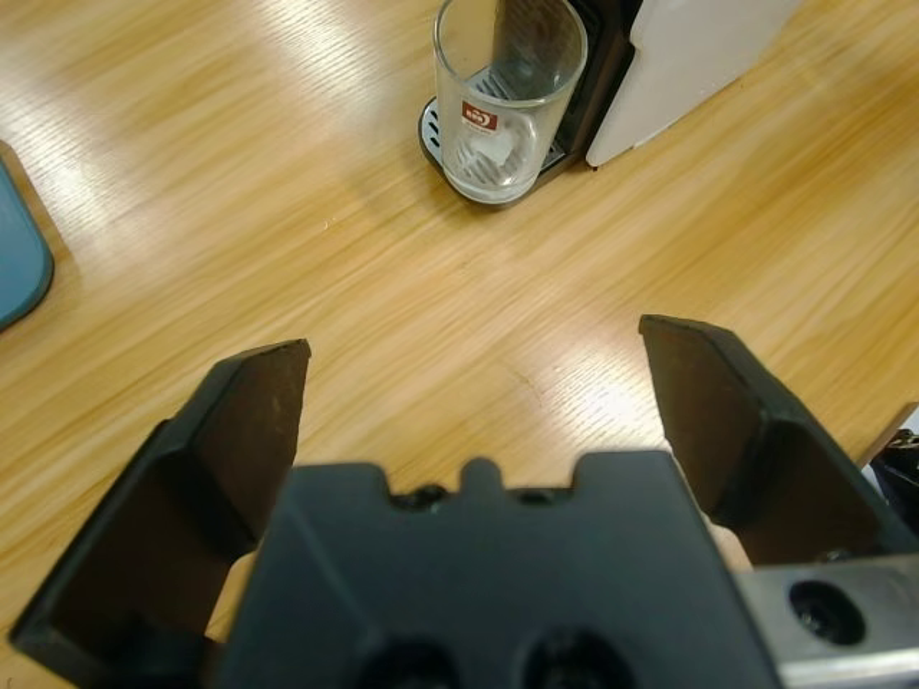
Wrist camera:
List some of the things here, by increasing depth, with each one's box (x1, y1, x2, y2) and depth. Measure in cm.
black white coffee machine: [418, 0, 800, 184], 22.0 cm
blue tray: [0, 162, 53, 329], 25.8 cm
clear glass mug: [434, 0, 587, 204], 27.0 cm

